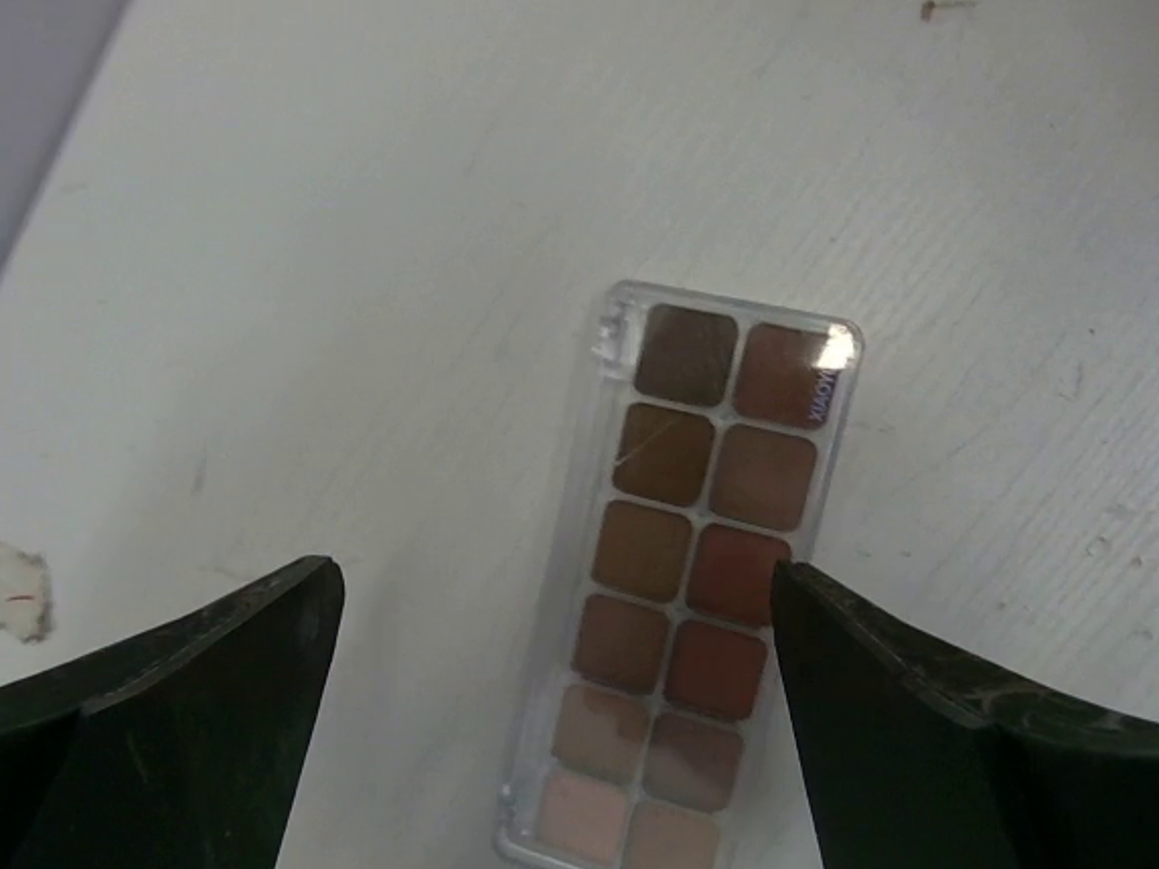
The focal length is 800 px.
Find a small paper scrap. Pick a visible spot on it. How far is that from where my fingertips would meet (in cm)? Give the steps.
Where the fingertips would meet: pixel (551, 581), depth ~ 14.9 cm
Small paper scrap: pixel (13, 590), depth ~ 22.2 cm
Ahead = object depth - fingertip depth = 22.2 - 14.9 = 7.3 cm
Right of the fingertips ~ -15.5 cm
Down from the fingertips ~ 1.1 cm
Distance = sqrt(ahead**2 + right**2 + down**2) = sqrt(7.3**2 + (-15.5)**2 + 1.1**2) = 17.2 cm
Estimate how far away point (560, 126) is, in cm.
17.2
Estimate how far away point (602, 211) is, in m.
0.171
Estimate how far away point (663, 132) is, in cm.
16.7
